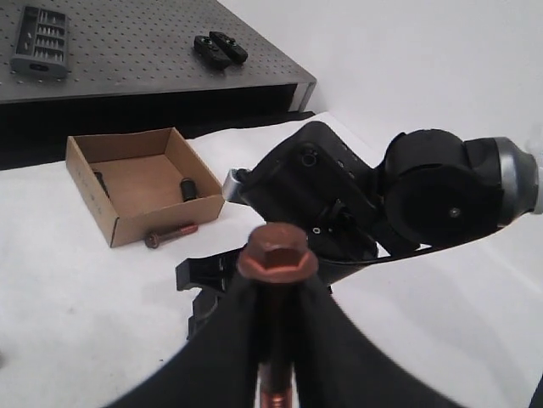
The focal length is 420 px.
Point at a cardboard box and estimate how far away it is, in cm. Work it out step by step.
Location: (160, 219)
Endpoints: (80, 193), (212, 173)
Span in pixels = √((212 − 80)² + (193 − 173)²) = 134 px
Real span ≈ 16.5 cm
Distance = focal length × real span / span in pixels = 420 × 16.5 / 134 = 51.7 cm
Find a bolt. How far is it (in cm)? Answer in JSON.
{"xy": [170, 235], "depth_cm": 51.7}
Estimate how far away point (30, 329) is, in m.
0.386
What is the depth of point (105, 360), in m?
0.388
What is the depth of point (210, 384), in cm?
6.5
